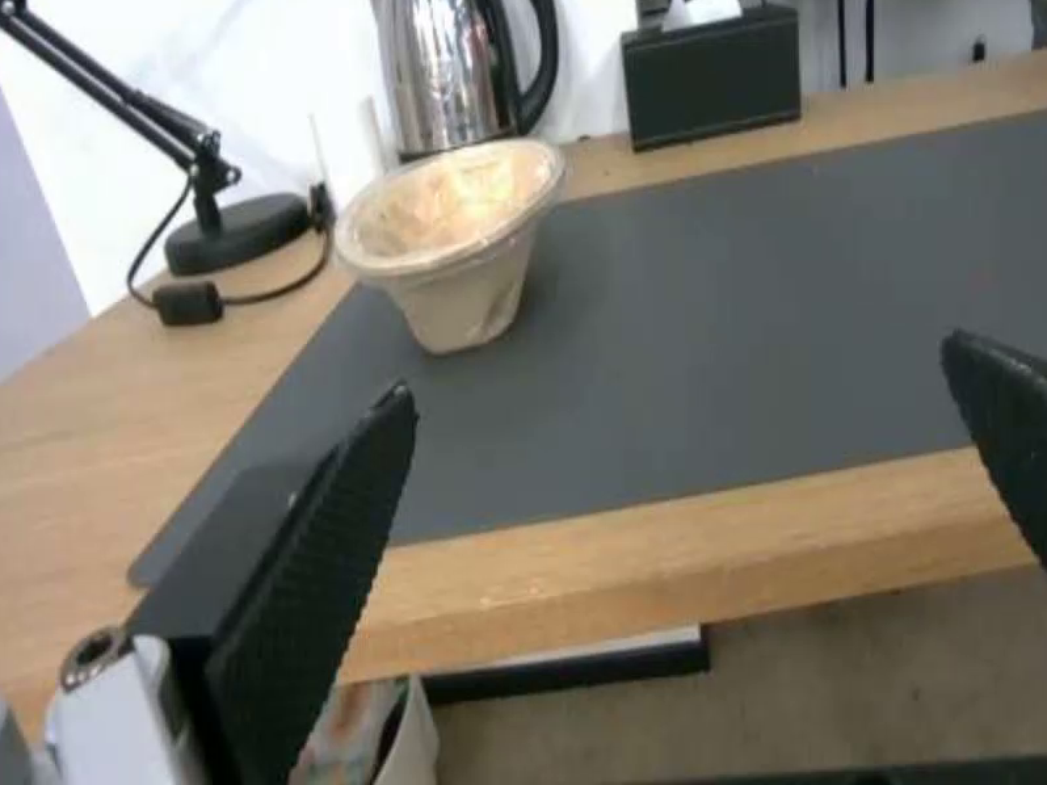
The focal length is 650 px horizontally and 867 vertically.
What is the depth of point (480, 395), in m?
0.35
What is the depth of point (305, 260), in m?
0.62
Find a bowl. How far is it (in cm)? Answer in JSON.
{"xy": [436, 209], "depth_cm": 48.4}
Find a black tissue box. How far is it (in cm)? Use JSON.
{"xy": [720, 78], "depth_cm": 71.9}
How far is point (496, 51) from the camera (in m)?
0.73
